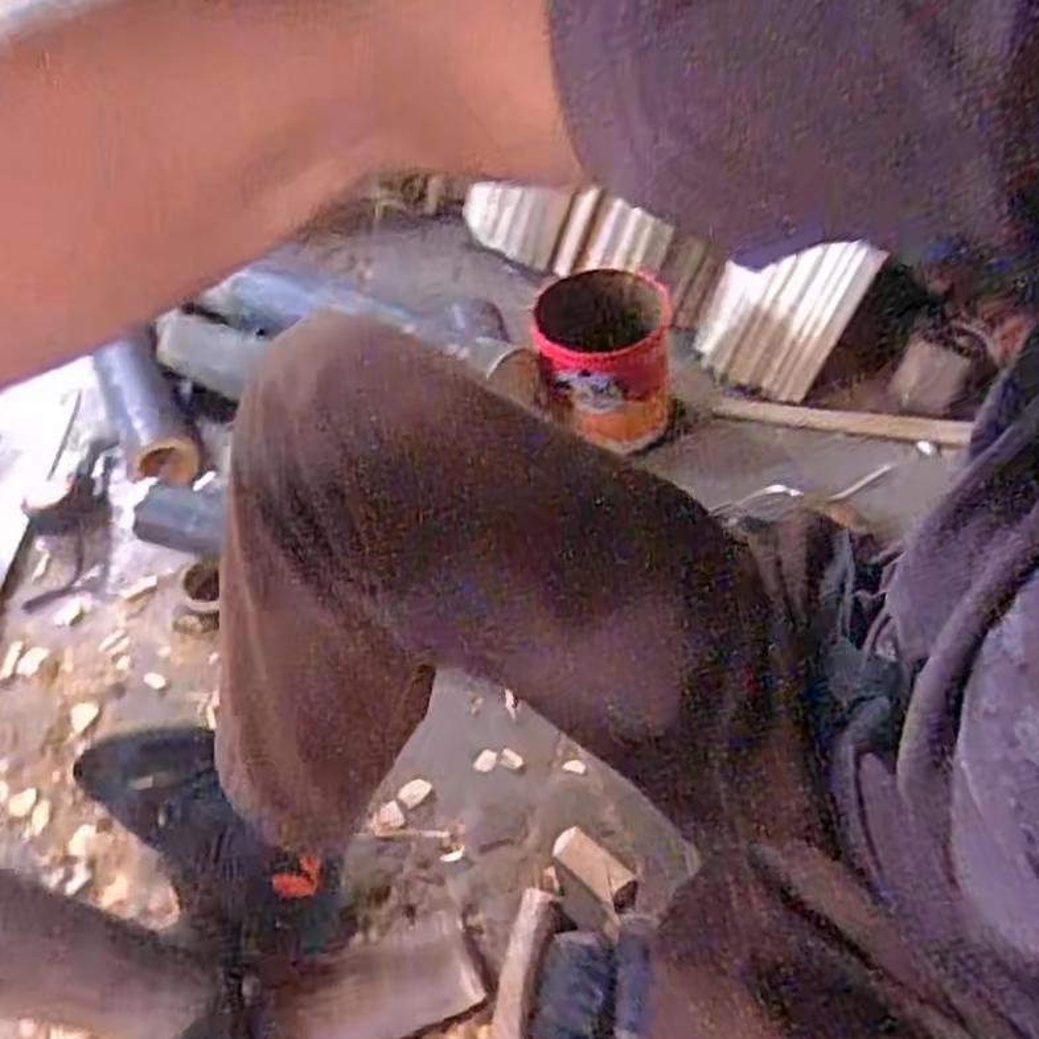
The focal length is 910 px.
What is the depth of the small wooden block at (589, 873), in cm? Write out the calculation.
Edges: (560, 833), (632, 892)
Real size ~ 7.4 cm
Size in pixels = sqrt((632 - 560)**2 + (892 - 833)**2) = 93 px
Distance from the camera = focal length * real size / size in pixels = 910 * 7.4 / 93 = 72.4 cm
